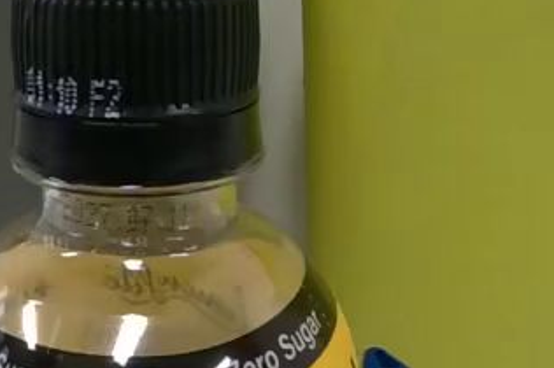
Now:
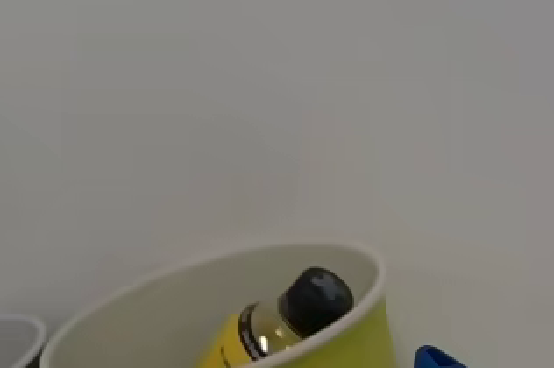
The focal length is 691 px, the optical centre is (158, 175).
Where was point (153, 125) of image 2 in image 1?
out of view
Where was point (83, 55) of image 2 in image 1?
out of view
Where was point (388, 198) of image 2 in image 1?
out of view
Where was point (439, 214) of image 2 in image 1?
out of view
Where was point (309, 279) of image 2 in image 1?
out of view
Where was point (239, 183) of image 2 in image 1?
out of view
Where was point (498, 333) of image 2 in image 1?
out of view
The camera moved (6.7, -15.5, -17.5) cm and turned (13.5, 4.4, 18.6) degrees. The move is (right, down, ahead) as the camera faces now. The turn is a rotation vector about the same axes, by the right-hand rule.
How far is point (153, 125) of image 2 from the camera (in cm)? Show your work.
In image 1: out of view, so can't triangulate
Depth ≈ 49.1 cm
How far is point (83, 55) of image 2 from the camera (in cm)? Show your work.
In image 1: out of view, so can't triangulate
Depth ≈ 48.7 cm
